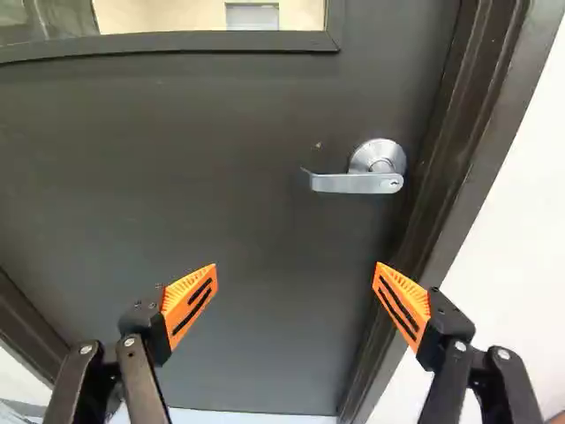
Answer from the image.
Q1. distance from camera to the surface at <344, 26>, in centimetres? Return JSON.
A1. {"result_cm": 24.9}

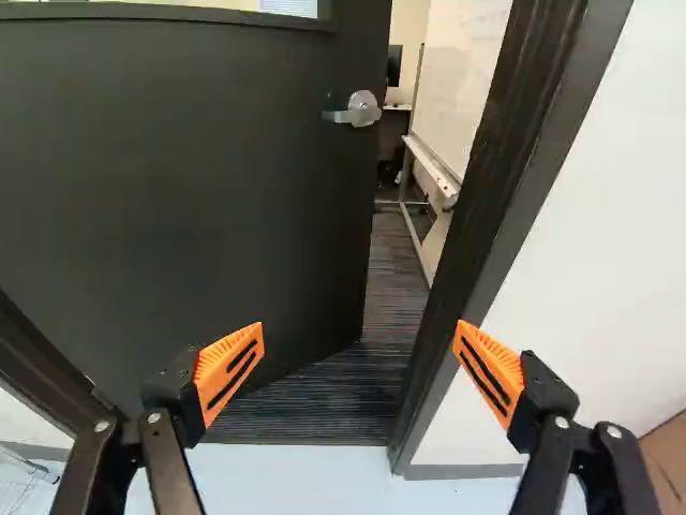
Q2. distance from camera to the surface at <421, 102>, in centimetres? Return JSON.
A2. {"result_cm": 169.1}

